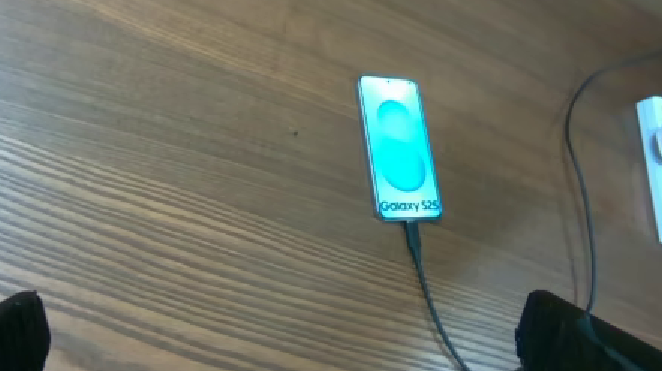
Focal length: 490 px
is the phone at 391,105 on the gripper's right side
yes

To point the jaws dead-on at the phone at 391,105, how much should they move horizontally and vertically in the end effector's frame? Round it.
right by 10 centimetres / down by 10 centimetres

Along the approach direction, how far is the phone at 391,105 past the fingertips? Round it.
~38 centimetres

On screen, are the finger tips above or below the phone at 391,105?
below

